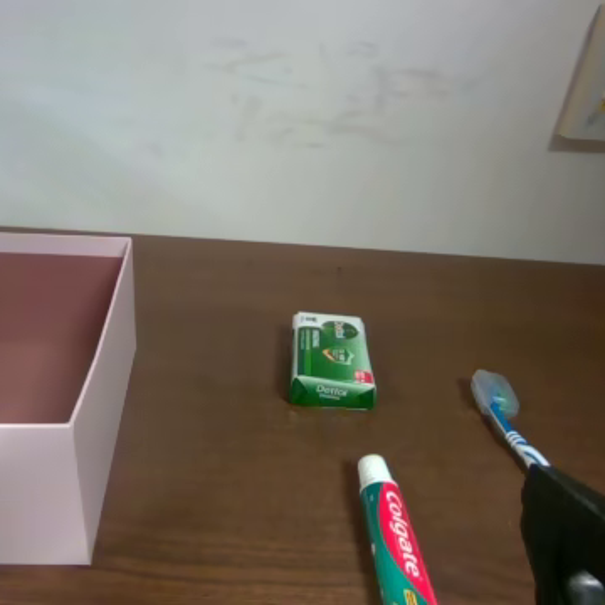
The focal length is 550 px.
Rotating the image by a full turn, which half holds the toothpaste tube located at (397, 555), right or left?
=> right
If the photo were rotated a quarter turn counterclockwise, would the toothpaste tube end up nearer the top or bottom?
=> top
